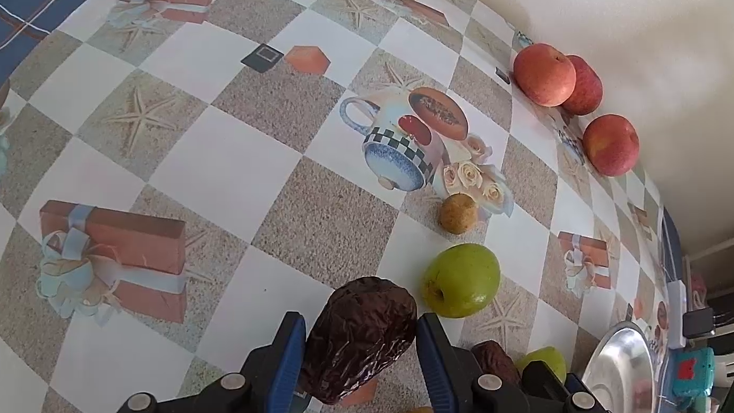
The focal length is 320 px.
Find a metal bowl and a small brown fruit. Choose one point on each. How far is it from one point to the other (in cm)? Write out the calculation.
Metal bowl: at (619, 369), depth ≈ 23.4 cm
Small brown fruit: at (458, 212), depth ≈ 18.2 cm
Gap in the image plane ≈ 26.7 cm
Depth gap = 23.4 − 18.2 = 5.2 cm
Distance = √(gap in the image plane² + depth gap²) = √(26.7² + 5.2²) = 27.2 cm
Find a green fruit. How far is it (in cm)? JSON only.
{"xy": [461, 281], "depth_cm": 15.2}
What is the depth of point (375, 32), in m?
0.227
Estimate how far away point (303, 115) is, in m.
0.184
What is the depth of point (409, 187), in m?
0.197
